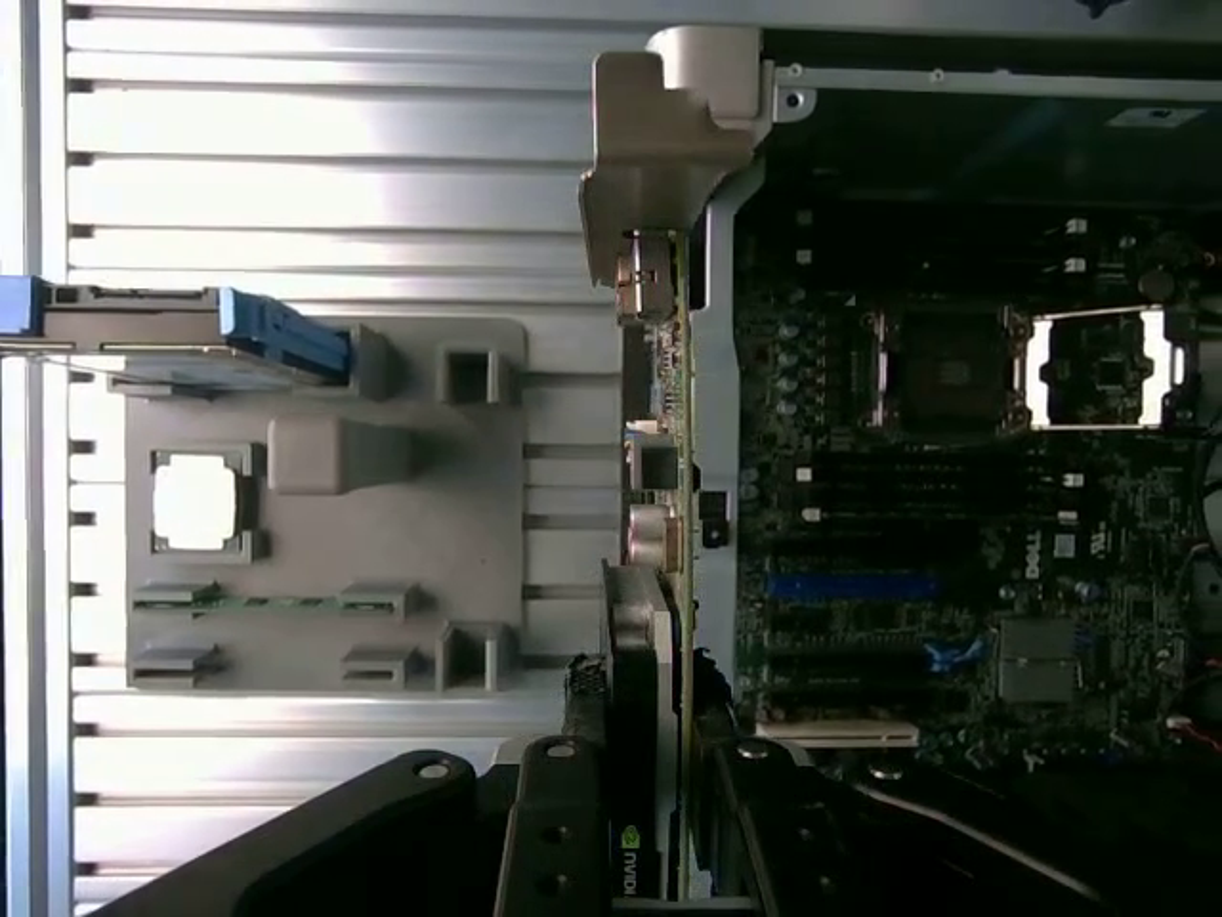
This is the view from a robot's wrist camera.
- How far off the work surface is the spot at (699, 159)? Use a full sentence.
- Relative to the work surface, the height of the spot at (699, 159) is 301 millimeters.
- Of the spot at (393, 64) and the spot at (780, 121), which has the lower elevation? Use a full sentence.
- Of the spot at (393, 64) and the spot at (780, 121), the spot at (393, 64) is lower.
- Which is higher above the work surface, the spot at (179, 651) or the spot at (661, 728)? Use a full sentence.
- Of the spot at (179, 651) and the spot at (661, 728), the spot at (661, 728) is higher.
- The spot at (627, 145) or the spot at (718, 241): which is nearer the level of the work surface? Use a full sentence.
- Of the spot at (627, 145) and the spot at (718, 241), the spot at (718, 241) is lower.
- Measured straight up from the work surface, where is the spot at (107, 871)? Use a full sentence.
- Measured up from the work surface, the spot at (107, 871) is at 0 millimeters.
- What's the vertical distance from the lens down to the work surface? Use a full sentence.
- The lens's height over the work surface is 420 millimeters.
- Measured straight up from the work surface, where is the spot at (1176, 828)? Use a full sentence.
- The spot at (1176, 828) is 61 millimeters above the work surface.
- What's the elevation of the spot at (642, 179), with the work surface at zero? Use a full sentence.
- Measured up from the work surface, the spot at (642, 179) is at 296 millimeters.
